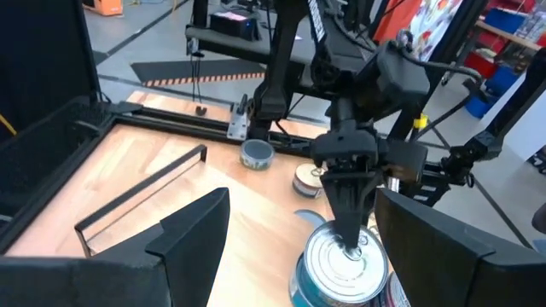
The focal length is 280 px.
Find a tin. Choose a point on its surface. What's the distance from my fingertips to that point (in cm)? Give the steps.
Where the fingertips would meet: pixel (300, 205), depth: about 11.0 cm
Tin: pixel (305, 182), depth: about 64.6 cm
Ahead = object depth - fingertip depth = 64.6 - 11.0 = 53.6 cm
Right of the fingertips: about 6.1 cm
Down from the fingertips: about 4.2 cm
Straight-line distance = sqrt(ahead^2 + right^2 + down^2) = sqrt(53.6^2 + 6.1^2 + 4.2^2) = 54.1 cm
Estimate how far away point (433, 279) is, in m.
0.073
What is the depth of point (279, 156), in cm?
76.9
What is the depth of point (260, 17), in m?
1.113
